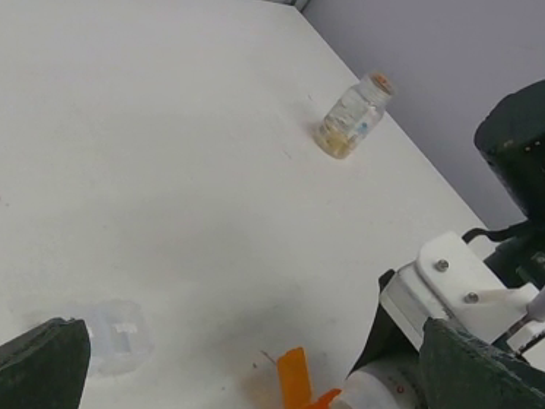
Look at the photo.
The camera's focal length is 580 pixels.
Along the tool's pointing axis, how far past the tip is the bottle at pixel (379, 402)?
Estimated 7.8 cm.

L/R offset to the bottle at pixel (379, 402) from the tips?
That's 7.8 cm right.

